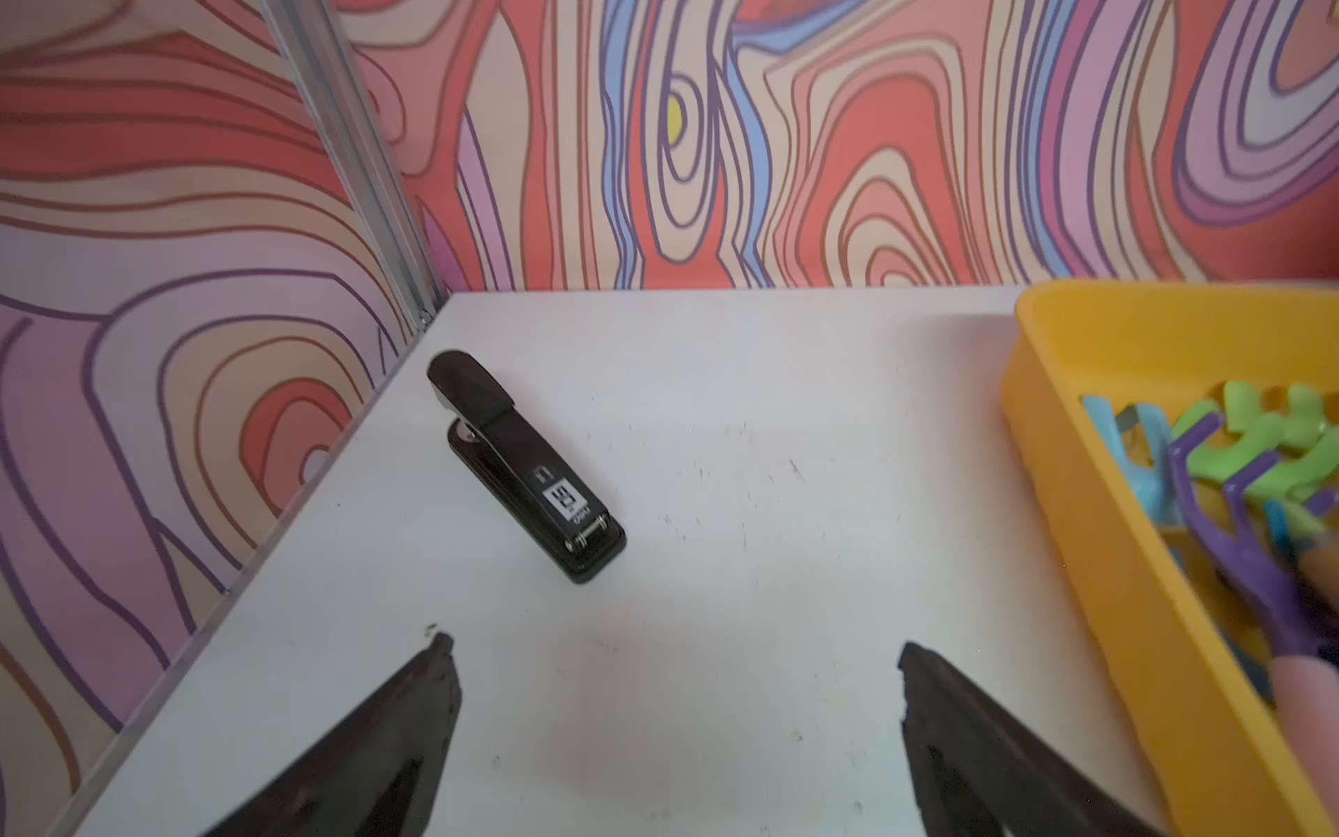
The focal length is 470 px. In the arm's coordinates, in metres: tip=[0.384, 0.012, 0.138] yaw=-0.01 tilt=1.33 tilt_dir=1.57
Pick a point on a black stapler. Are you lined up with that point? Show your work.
Black stapler: at (525, 469)
Going straight down, the gripper lands at: (686, 823)
Error right in the picture ≈ -0.079 m
Error up in the picture ≈ 0.128 m
Picture right, in the arm's axes = (cos(yaw), sin(yaw)) = (cos(-0.01), sin(-0.01)) = (1.000, -0.010)
Picture up, in the arm's axes = (-sin(yaw), cos(yaw)) = (0.010, 1.000)
Move = error right × picture right + error up × picture up = -0.079 × (1.000, -0.010) + 0.128 × (0.010, 1.000) = (-0.078, 0.129) m
New position = tip + move = (0.384, 0.012) + (-0.078, 0.129) = (0.306, 0.141) m
Length of the move = √((-0.078)² + 0.129²) = 0.151 m
Lined up (within 0.02 m)? 0.151 ≥ 0.02, so no
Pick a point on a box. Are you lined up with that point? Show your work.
Box: at (1072, 464)
Going straight down, the gripper lands at: (686, 823)
Error right in the picture ≈ 0.190 m
Error up in the picture ≈ 0.115 m
Picture right, in the arm's axes = (cos(yaw), sin(yaw)) = (cos(-0.01), sin(-0.01)) = (1.000, -0.010)
Picture up, in the arm's axes = (-sin(yaw), cos(yaw)) = (0.010, 1.000)
Move = error right × picture right + error up × picture up = 0.190 × (1.000, -0.010) + 0.115 × (0.010, 1.000) = (0.191, 0.113) m
New position = tip + move = (0.384, 0.012) + (0.191, 0.113) = (0.575, 0.125) m
Length of the move = √(0.191² + 0.113²) = 0.222 m
Lined up (within 0.02 m)? 0.222 ≥ 0.02, so no
